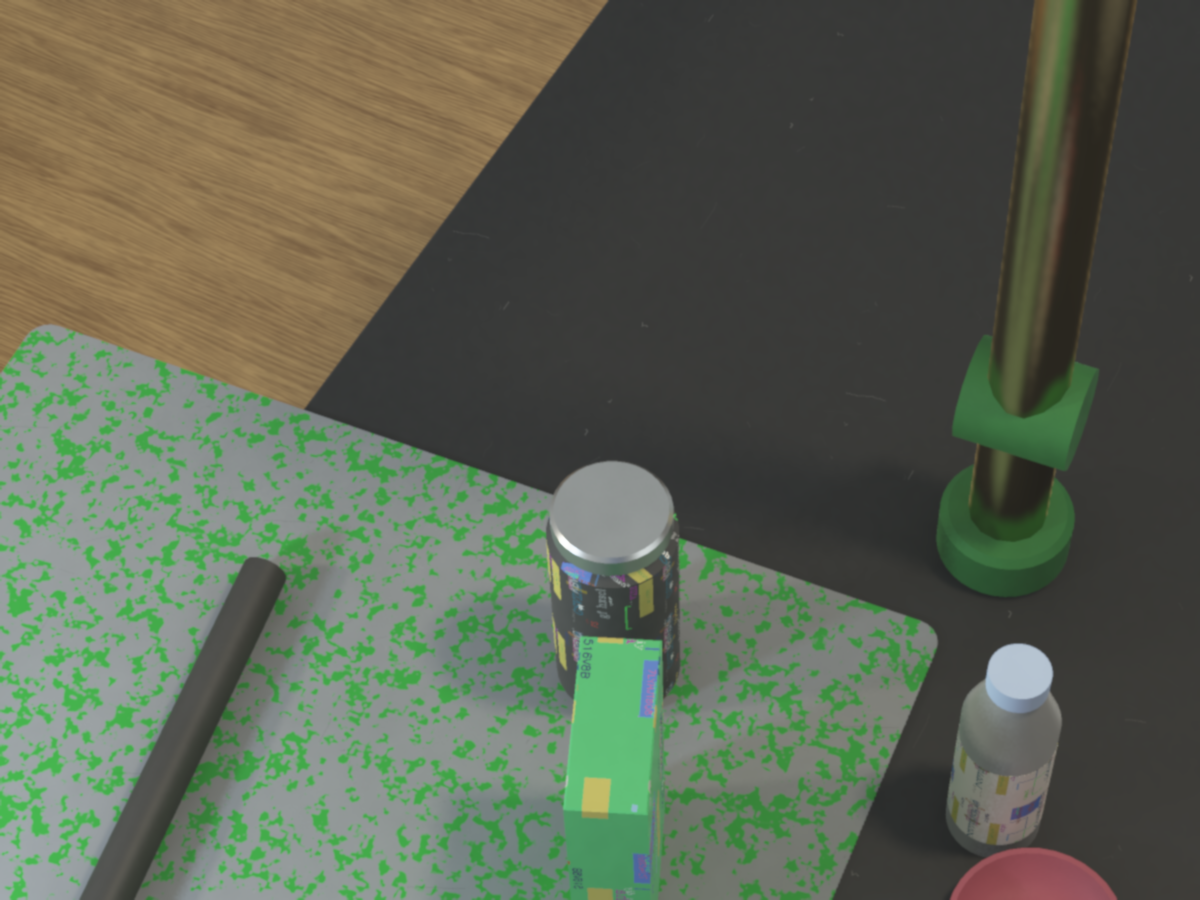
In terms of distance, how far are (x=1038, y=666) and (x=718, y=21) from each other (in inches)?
23.41

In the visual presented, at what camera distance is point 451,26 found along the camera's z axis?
284.0 cm

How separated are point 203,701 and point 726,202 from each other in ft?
1.49

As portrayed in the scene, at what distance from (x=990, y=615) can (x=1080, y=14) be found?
1.470 ft

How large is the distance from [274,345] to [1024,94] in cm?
151.1

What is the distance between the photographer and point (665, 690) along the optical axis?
143.1 centimetres

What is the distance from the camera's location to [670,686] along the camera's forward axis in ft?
4.71

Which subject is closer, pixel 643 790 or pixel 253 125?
pixel 643 790

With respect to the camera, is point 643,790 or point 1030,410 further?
point 1030,410

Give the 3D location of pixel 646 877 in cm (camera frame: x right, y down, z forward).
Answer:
(2.2, 19.9, 127.3)

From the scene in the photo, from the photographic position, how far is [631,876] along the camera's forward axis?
1273 mm

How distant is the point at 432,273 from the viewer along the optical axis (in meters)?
1.62

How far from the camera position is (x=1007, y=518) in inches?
56.60

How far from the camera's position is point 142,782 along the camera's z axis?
1.40 meters

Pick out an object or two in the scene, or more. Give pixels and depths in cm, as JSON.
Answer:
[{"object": "bottle", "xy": [1004, 754], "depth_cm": 130.2}]

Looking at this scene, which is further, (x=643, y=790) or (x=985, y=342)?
(x=985, y=342)

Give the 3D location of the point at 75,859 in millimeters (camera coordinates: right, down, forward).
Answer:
(-268, 209, 1399)

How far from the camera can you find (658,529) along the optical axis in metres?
1.32
